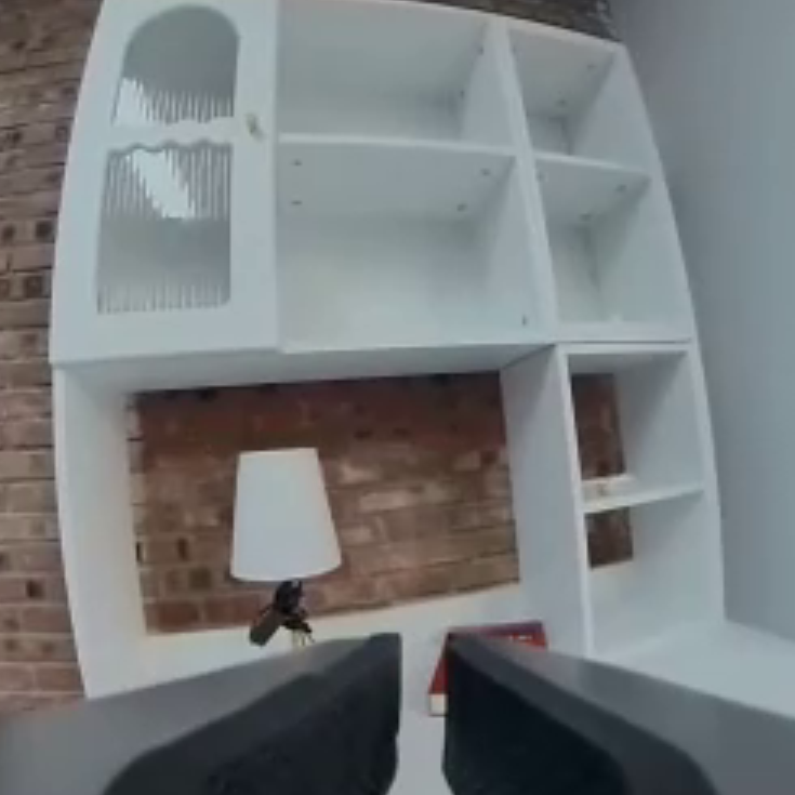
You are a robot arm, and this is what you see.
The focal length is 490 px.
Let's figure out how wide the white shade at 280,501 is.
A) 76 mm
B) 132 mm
B) 132 mm
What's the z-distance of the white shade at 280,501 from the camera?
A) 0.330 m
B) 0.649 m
B) 0.649 m
